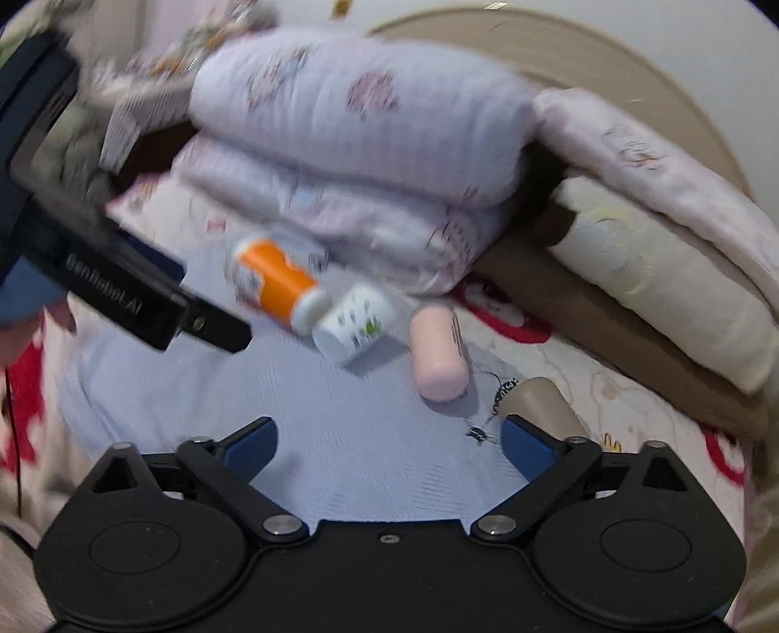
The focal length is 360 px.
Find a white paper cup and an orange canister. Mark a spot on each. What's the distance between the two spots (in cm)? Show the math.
White paper cup: pixel (363, 315), depth ≈ 40.7 cm
Orange canister: pixel (263, 273), depth ≈ 41.3 cm
Difference across the image ≈ 13.4 cm
Depth difference = 41.3 − 40.7 = 0.6 cm
Straight-line distance = √(difference across the image² + depth difference²) = √(13.4² + 0.6²) = 13.4 cm
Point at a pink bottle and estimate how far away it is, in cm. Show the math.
Pixel: (442, 374)
Edges: (412, 358), (464, 347)
Apparent span = √((464 − 412)² + (358 − 347)²) = 53 px
Physical span ≈ 6.0 cm
Depth = focal length × physical span / apparent span = 360 × 6.0 / 53 = 40.8 cm
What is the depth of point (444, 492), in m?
0.335
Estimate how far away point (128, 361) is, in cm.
35.2
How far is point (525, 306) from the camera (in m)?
0.571
